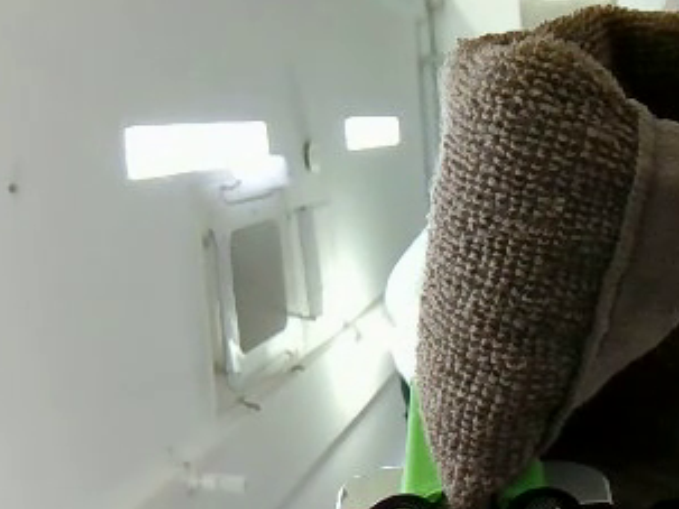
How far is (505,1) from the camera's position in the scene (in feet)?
18.352

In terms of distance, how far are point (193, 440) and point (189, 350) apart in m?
0.334

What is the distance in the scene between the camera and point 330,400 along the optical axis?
4.159m

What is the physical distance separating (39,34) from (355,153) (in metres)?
2.569

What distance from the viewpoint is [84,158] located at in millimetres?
2480

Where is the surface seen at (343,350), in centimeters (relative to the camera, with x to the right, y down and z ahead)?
(1.8, 51.5, 436.1)

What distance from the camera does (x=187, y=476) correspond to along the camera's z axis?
287.5 cm

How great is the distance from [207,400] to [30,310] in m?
1.014

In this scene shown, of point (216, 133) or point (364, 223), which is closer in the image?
point (216, 133)

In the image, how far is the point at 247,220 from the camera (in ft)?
11.328

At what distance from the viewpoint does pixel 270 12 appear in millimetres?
3705

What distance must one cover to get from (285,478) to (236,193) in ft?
4.211

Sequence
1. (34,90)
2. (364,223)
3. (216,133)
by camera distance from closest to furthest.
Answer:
(34,90) → (216,133) → (364,223)

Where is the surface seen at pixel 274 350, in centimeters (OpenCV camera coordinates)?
(-29.2, 42.8, 361.8)

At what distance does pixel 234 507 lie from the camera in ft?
10.364

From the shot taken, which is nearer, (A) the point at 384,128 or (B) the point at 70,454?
(B) the point at 70,454

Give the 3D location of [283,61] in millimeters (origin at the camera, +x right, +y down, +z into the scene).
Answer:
(-279, -915, 3845)

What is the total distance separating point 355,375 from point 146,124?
2.144 m

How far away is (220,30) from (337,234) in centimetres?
144.6

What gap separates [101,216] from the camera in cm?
255.6

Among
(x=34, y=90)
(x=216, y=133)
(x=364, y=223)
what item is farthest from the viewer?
(x=364, y=223)

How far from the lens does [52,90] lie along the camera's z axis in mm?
2348
